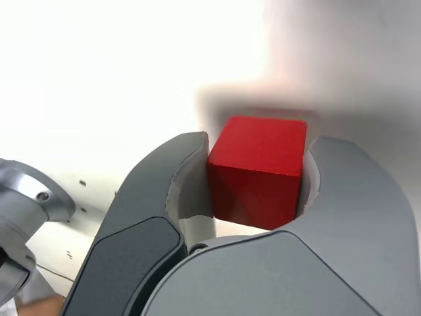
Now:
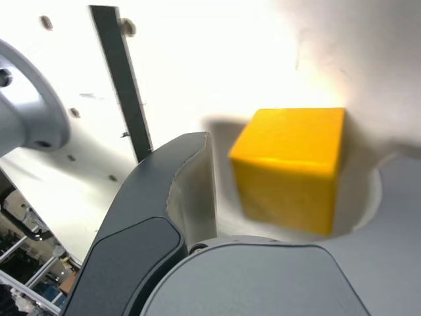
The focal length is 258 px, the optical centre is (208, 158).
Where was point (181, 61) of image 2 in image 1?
hidden
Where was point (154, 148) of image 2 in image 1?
hidden
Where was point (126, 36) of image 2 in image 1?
hidden
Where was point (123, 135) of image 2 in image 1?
hidden
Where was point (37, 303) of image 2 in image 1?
out of view
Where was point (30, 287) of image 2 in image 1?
out of view
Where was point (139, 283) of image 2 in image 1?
on the gripper
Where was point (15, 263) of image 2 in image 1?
out of view
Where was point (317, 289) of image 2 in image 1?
on the gripper
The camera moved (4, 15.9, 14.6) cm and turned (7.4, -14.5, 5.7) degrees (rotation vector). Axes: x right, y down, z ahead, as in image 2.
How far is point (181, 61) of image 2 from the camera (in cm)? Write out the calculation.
Match in image 1: hidden, so can't triangulate
Depth by eye ≈ 13.3 cm
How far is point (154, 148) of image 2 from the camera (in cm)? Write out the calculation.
Match in image 1: hidden, so can't triangulate
Depth by eye ≈ 18.8 cm
